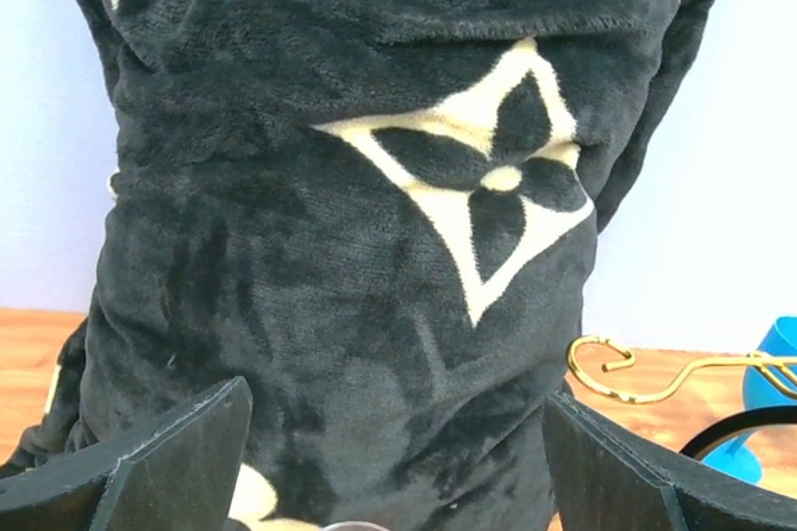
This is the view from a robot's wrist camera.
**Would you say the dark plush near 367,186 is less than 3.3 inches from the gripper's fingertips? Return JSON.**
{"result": false}

